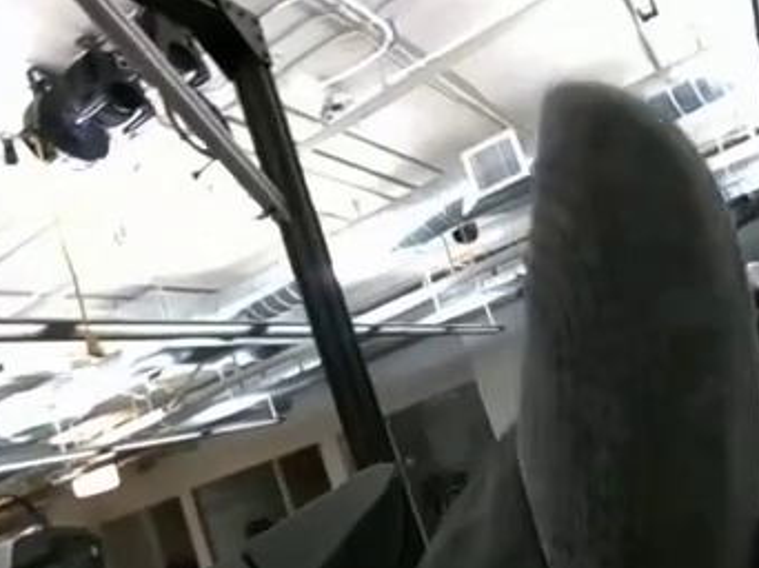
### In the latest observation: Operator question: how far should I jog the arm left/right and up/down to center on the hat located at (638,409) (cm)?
right 0.9 centimetres, then up 1.9 centimetres

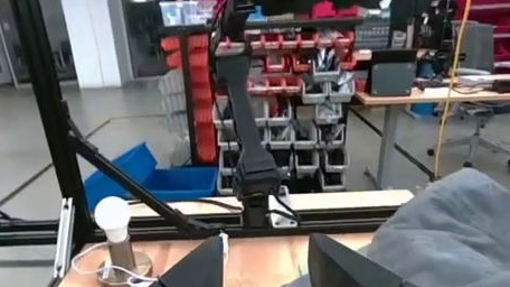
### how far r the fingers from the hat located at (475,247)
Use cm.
23.4 centimetres

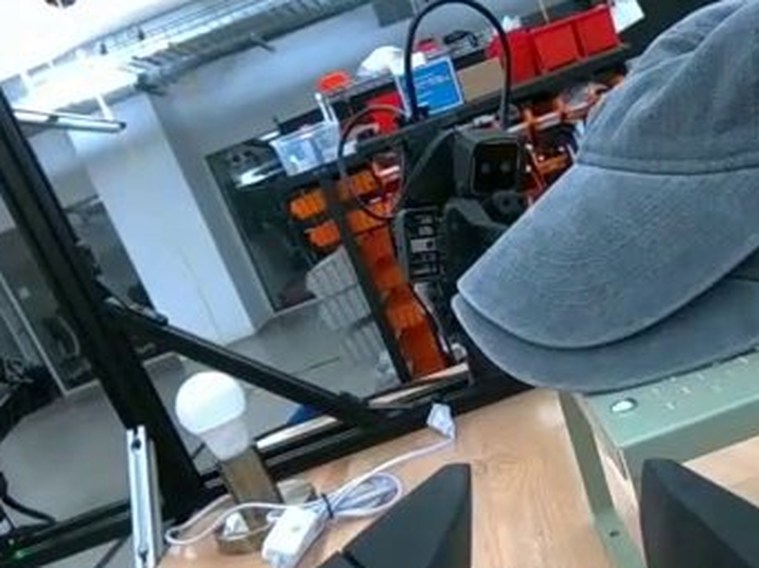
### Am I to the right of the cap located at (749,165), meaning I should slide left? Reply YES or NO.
NO

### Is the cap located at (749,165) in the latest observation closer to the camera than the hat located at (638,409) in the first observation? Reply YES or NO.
NO

